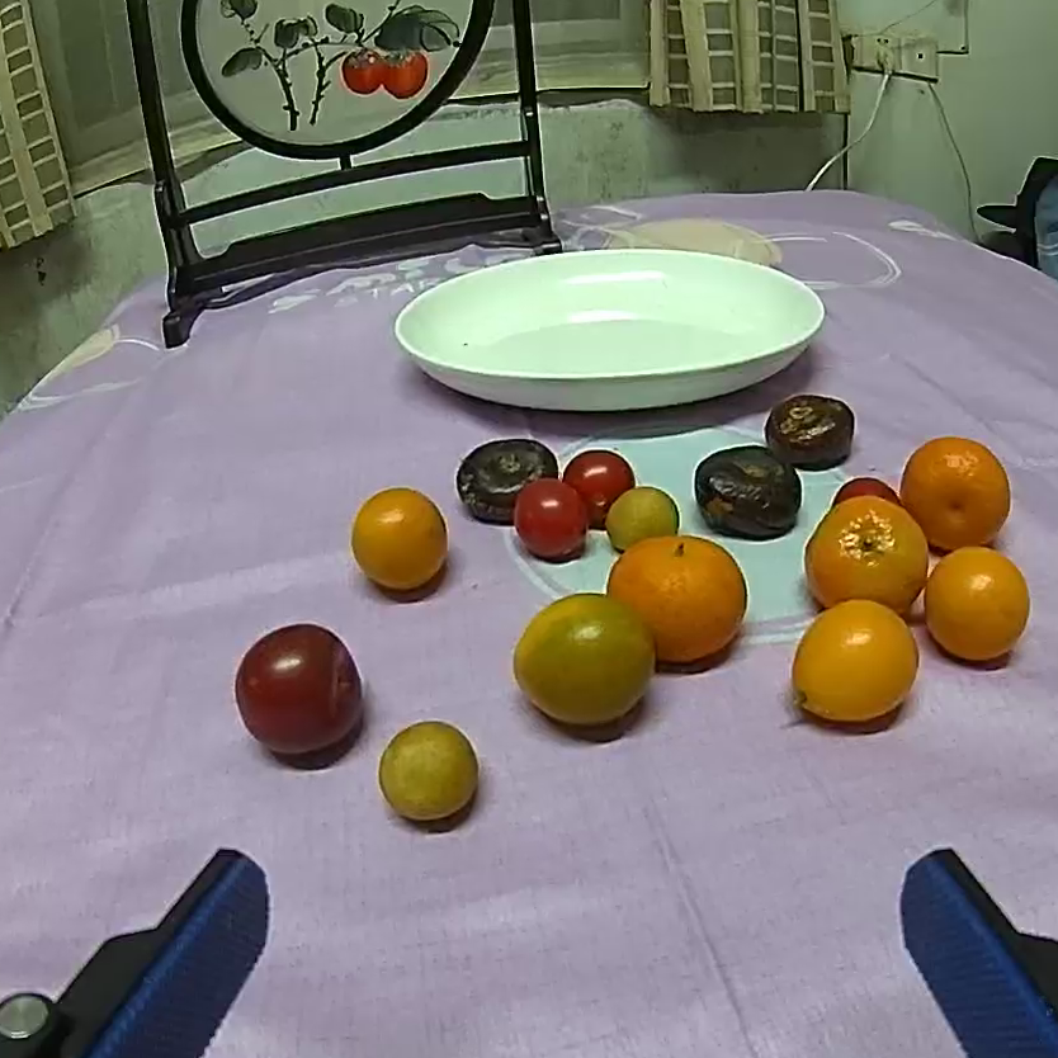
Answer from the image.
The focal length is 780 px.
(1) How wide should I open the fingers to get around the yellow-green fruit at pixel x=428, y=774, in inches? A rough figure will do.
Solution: I'd estimate 1 in.
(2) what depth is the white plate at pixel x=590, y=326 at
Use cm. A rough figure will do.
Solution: The camera is 47 cm from the white plate at pixel x=590, y=326.
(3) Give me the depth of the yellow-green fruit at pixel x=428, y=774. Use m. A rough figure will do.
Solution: I'd estimate 0.20 m.
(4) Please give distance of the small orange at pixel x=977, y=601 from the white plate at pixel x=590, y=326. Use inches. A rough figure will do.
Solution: Estimated: 13 in.
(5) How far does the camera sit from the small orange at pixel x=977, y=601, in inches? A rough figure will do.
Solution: Around 9 in.
